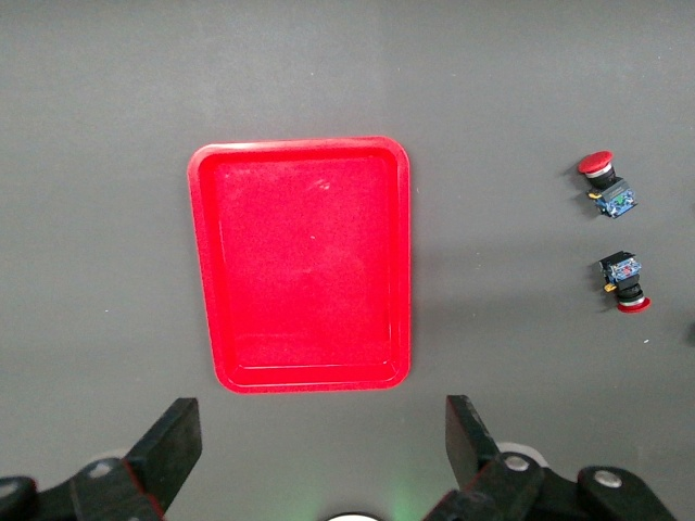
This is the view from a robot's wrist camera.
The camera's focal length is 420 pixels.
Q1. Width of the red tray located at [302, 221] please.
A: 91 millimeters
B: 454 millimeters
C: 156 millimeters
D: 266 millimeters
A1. D

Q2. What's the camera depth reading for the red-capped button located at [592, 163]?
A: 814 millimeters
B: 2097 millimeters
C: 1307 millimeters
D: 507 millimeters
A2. D

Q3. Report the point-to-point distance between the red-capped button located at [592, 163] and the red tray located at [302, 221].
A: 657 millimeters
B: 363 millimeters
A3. B

